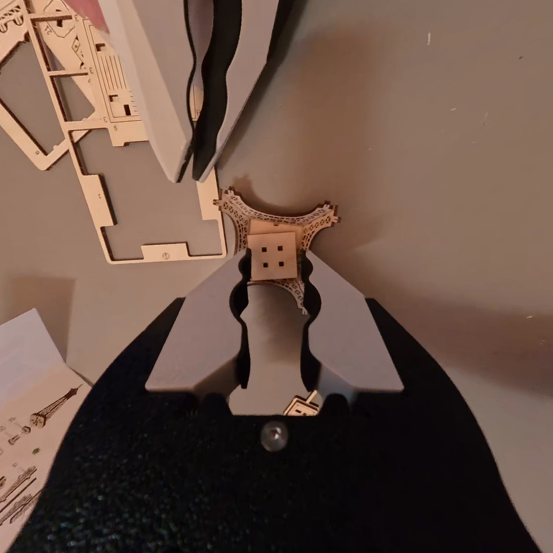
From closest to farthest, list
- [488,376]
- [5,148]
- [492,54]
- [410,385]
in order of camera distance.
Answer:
1. [410,385]
2. [492,54]
3. [5,148]
4. [488,376]

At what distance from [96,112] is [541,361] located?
37.6 centimetres

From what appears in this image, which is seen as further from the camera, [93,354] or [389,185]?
[93,354]

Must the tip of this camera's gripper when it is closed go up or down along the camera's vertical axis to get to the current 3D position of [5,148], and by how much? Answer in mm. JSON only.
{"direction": "up", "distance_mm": 70}

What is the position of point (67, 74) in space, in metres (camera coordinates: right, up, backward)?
(-0.122, 0.118, -0.135)

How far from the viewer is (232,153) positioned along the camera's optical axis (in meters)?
0.150

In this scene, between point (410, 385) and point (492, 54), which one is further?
point (492, 54)

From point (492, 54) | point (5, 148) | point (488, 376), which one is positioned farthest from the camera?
point (488, 376)

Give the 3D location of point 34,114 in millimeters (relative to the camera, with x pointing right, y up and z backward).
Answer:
(-152, 102, -146)

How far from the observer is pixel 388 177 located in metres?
0.152

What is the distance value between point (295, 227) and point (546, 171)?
0.533ft

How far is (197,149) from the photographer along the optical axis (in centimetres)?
11.8

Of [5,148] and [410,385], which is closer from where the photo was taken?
[410,385]

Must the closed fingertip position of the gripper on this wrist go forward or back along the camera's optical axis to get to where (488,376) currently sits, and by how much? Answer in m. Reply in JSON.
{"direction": "forward", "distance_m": 0.048}

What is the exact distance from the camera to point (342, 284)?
0.339 feet

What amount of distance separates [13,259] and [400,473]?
0.267 meters

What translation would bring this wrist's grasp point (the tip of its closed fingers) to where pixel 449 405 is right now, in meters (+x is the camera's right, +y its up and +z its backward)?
(0.044, -0.047, 0.093)

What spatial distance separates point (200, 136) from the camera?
0.114m

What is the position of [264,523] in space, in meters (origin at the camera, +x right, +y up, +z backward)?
(-0.002, -0.042, -0.039)

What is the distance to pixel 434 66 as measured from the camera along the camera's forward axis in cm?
13.2

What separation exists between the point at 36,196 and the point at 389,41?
0.245 metres

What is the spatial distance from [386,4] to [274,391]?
274 millimetres

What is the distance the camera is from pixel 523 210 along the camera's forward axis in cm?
15.5

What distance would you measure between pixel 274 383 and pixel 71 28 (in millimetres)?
274

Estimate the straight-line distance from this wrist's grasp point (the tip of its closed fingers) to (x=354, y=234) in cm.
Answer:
5.8

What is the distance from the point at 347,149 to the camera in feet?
0.483

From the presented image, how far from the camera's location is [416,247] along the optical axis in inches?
6.54
